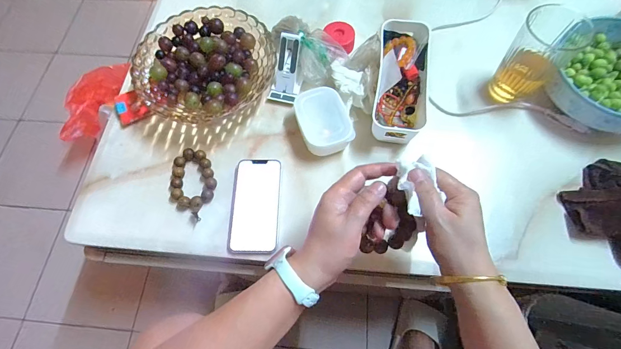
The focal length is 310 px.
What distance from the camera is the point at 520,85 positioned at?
49.2 centimetres

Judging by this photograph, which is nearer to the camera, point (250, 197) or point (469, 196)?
point (469, 196)

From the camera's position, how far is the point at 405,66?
1.709ft

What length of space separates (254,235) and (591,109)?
1.736 ft

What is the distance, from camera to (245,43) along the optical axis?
54.8cm

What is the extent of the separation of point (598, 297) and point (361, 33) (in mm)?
662

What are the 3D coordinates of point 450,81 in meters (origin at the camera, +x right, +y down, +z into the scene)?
(0.248, -0.165, 0.555)

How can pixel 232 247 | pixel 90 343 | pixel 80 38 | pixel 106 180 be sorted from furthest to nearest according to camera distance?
1. pixel 80 38
2. pixel 90 343
3. pixel 106 180
4. pixel 232 247

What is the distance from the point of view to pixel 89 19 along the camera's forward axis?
4.177 ft

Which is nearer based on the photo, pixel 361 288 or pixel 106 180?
pixel 106 180

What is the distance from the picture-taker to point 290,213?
46.8 cm

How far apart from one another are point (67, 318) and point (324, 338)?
694mm

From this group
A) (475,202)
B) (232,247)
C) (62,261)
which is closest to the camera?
(475,202)

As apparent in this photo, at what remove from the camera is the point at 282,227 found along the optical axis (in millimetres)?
460

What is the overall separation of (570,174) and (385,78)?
31.7 centimetres

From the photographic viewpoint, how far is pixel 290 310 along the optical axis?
0.31 meters

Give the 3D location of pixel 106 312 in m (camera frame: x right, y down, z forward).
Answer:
(-0.553, 0.376, 0.851)

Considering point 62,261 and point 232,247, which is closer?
point 232,247

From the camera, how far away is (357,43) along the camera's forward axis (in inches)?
23.29

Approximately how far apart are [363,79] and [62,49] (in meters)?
1.29

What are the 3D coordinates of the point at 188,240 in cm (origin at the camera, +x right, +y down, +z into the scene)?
(-18.2, 9.9, 46.8)

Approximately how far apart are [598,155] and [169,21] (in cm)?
72.9

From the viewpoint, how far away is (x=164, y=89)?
52.7 cm
